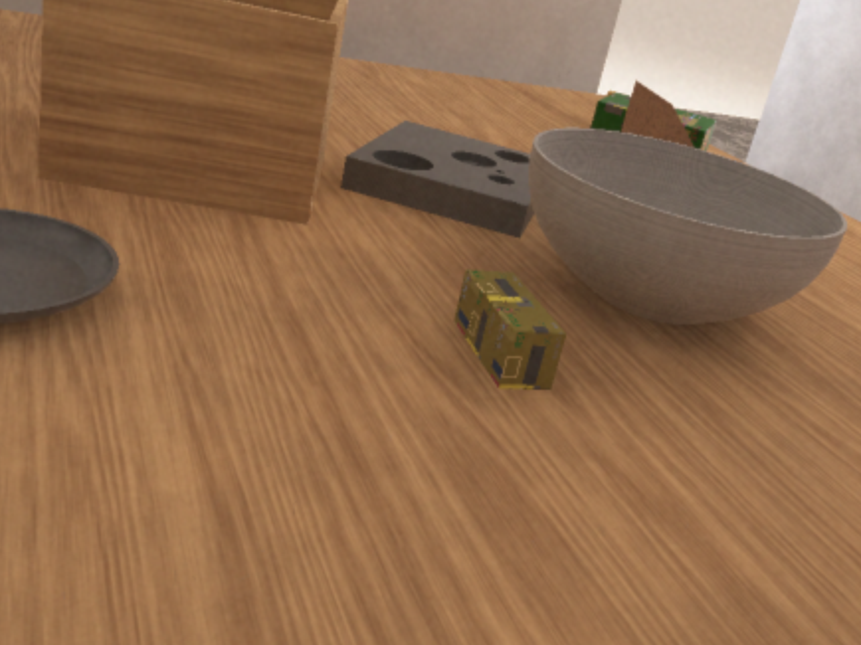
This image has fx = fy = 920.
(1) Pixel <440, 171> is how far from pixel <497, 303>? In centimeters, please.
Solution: 27
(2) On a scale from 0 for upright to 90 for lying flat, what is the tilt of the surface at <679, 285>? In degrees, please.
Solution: 31
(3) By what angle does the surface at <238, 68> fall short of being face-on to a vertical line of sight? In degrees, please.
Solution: 90
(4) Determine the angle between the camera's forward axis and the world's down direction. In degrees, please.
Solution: 65
